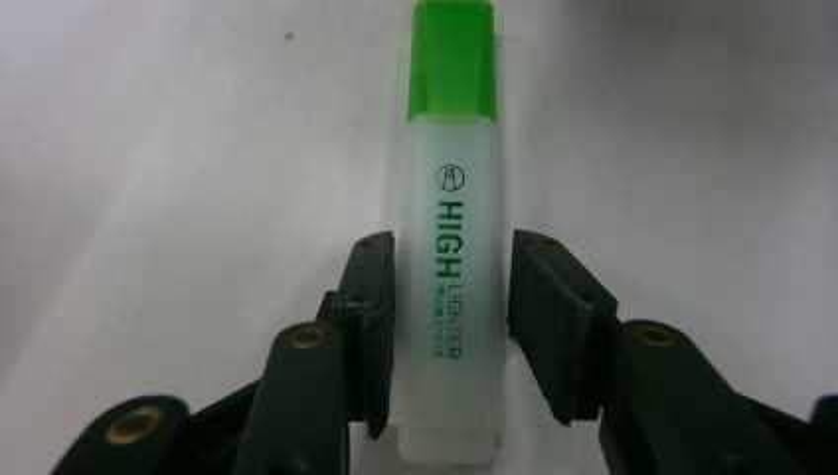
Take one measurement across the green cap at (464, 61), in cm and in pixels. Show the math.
Actual size ≈ 2.1 cm
Edge pixels: (412, 61), (493, 61)
Size in the image = 493 - 412 = 81 px
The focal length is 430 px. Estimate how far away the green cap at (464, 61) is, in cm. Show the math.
Distance from the camera = focal length × actual size / size in the image = 430 × 2.1 / 81 = 11.1 cm
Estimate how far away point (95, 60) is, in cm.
14.4
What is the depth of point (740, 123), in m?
0.132
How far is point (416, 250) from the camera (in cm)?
9.4
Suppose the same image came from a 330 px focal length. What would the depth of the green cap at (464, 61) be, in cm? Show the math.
Distance from the camera = focal length × actual size / size in the image = 330 × 2.1 / 81 = 8.6 cm
